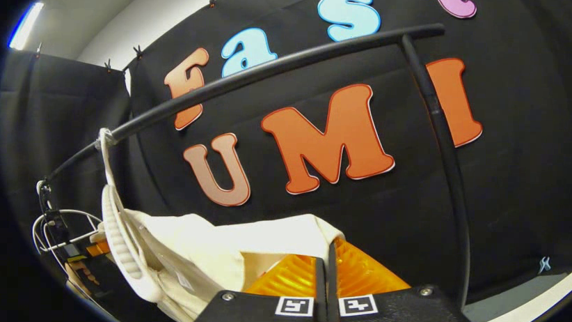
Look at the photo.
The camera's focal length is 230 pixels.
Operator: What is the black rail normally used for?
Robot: Hanging clothes
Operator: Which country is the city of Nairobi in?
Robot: Kenya
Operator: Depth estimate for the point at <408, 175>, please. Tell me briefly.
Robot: 604 mm.
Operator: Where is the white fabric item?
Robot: The white fabric item is between the gripper's orange fingers.
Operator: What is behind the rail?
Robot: A black fabric backdrop with colourful letters
